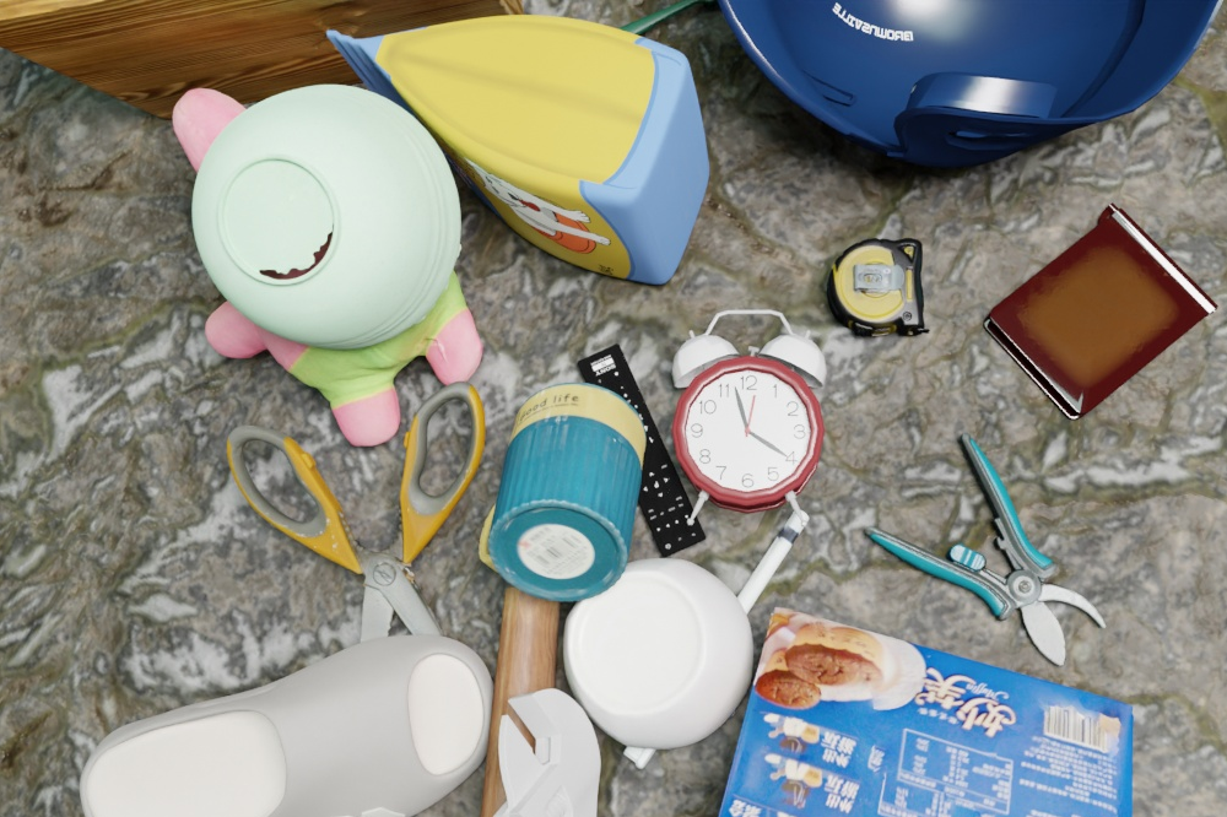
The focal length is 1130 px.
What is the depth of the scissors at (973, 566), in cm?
68.2
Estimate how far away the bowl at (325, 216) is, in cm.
61.4
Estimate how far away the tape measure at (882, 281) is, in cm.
70.9
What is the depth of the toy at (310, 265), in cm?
70.3
